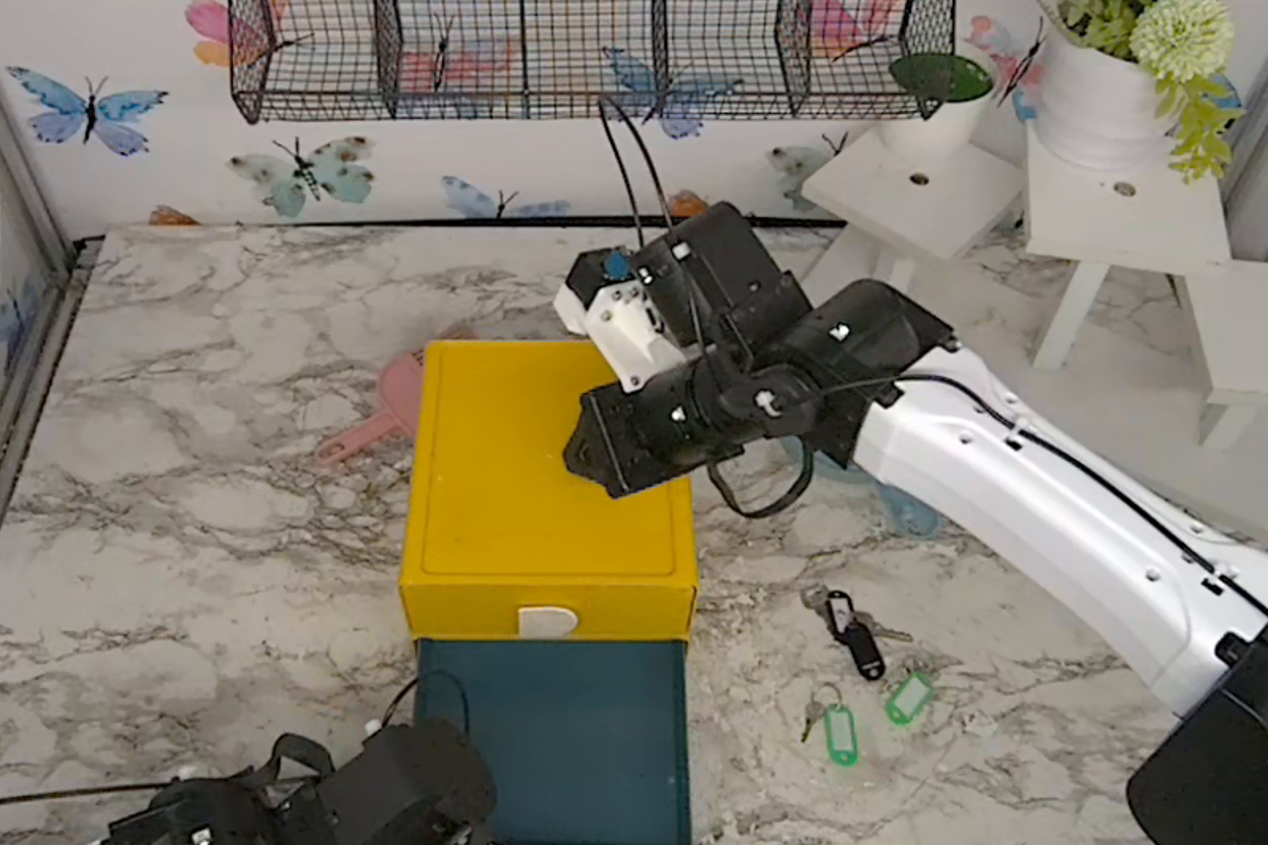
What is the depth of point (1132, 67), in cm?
86.7
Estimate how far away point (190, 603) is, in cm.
98.3
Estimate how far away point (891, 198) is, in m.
1.063
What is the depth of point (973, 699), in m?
0.932
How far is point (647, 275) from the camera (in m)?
0.642
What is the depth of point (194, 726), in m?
0.918
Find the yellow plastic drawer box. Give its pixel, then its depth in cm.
(517, 541), 76.3 cm
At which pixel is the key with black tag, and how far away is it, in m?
(863, 638), 0.959 m
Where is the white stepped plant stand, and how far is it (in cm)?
(1086, 222), 94.0 cm
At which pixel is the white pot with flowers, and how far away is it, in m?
(1137, 70), 0.866 m
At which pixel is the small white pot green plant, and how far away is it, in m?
(939, 92), 1.036 m
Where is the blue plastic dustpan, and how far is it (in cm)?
(920, 525), 100.7 cm
